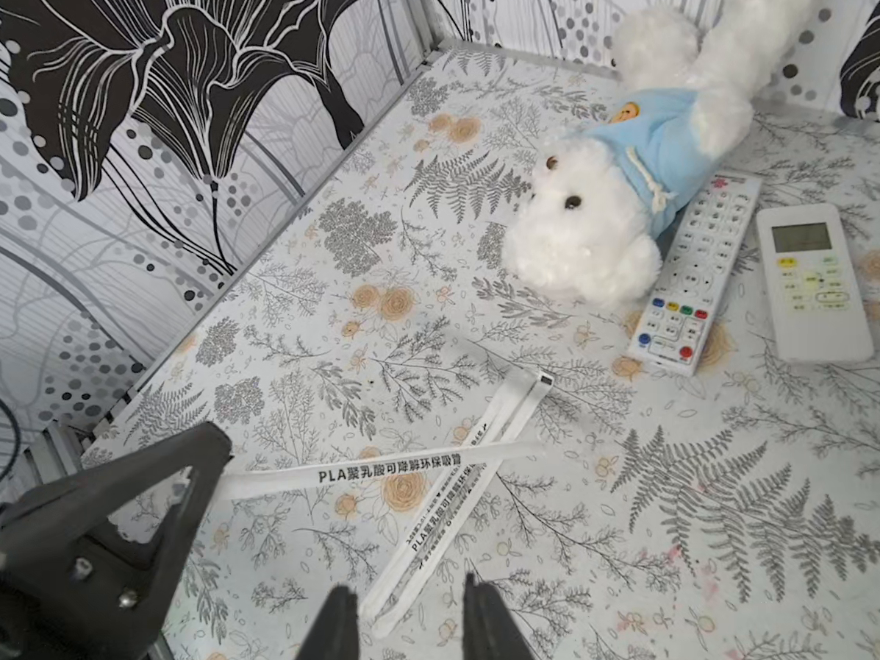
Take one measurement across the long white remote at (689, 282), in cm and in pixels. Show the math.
Actual size ≈ 17.7 cm
Opposite edges: (659, 366), (730, 174)
Apparent size = √((730 − 659)² + (366 − 174)²) = 205 px
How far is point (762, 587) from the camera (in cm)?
31.2
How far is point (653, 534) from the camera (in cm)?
34.7
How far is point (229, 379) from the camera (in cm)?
56.0
